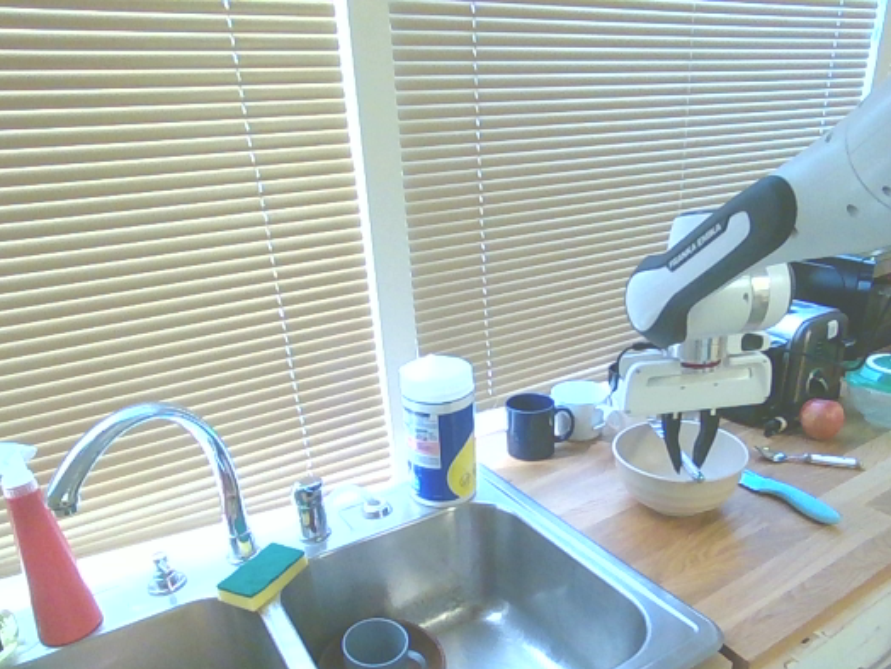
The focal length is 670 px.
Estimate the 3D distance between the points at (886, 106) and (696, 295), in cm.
22.1
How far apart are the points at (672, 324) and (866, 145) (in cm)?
24.9
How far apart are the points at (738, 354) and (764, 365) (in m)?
0.04
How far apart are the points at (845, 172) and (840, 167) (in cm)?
0.6
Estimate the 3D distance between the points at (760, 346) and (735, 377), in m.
0.05
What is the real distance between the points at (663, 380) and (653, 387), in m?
0.02
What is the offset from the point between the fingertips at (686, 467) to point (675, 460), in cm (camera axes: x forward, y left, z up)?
-1.8, 2.0, 1.1
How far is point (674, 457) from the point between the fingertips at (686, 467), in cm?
3.4
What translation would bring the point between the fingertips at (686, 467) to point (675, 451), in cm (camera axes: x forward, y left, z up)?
-2.3, 2.2, 2.3
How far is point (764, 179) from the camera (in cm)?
55.1
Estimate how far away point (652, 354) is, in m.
0.86
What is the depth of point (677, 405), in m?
0.87
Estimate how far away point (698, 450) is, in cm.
92.5
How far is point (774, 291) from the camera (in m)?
0.70
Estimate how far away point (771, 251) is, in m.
0.56
